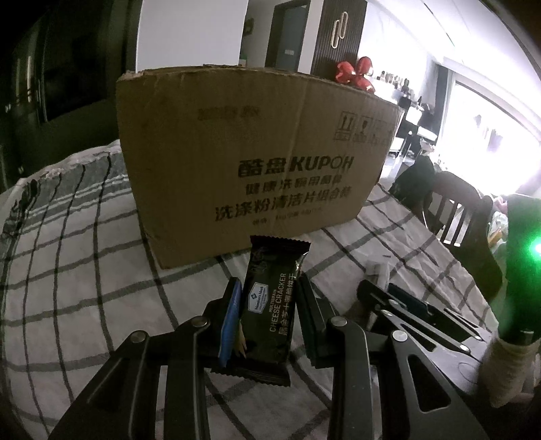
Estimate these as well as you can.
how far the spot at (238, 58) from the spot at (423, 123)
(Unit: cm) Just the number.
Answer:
368
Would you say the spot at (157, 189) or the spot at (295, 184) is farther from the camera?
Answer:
spot at (295, 184)
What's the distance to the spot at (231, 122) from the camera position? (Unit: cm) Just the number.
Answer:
10
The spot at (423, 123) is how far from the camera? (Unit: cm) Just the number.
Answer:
267
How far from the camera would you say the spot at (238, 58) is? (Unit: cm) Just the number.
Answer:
90
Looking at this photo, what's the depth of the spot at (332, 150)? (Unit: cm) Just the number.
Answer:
14
